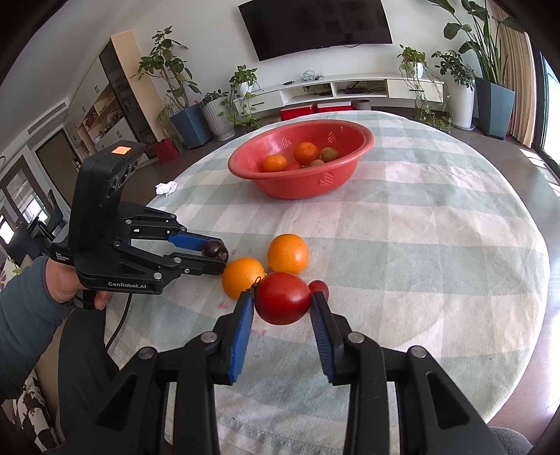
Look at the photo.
Moving sideways, through which edge could the white tissue leave the frame only after the longer trip: right or left? right
After swapping the red tomato @ x=282, y=299 with the white tissue, is the red tomato @ x=282, y=299 on the right or left side of the white tissue, as seen by the camera? left
With fake shallow focus locked on the nearest part of the scene, which of the white tissue or the red tomato @ x=282, y=299 would look crisper? the red tomato
If y grows downward from the top of the photo, does the white tissue have a smaller y than the red tomato @ x=282, y=299? yes
Sorting objects by depth in ascending order, with depth measured from the camera, which comes first, the white tissue or the dark purple fruit @ x=212, y=248? the dark purple fruit
